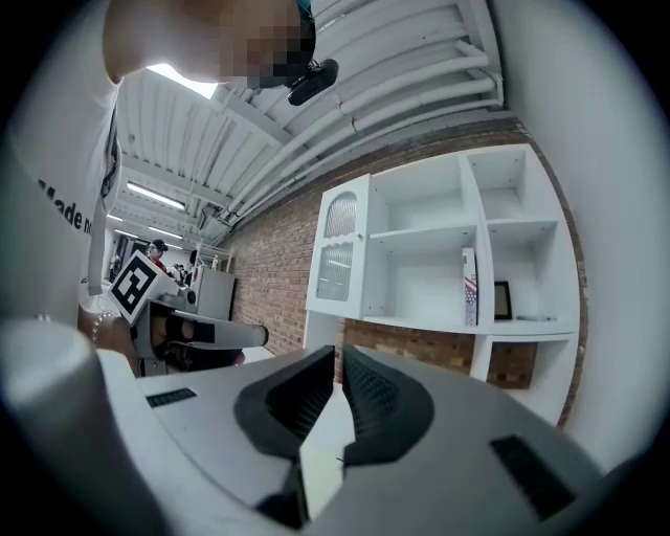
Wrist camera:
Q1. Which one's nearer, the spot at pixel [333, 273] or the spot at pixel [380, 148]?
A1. The spot at pixel [333, 273].

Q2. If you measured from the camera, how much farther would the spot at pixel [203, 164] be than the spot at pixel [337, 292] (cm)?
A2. 106.7 centimetres.

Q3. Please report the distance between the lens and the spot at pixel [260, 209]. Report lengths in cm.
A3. 235.0 centimetres.

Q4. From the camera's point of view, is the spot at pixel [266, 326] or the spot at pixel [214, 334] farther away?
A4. The spot at pixel [266, 326].

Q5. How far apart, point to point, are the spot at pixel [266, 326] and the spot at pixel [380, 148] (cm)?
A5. 196.0 centimetres.

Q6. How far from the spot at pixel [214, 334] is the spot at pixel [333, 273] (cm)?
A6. 56.5 centimetres.

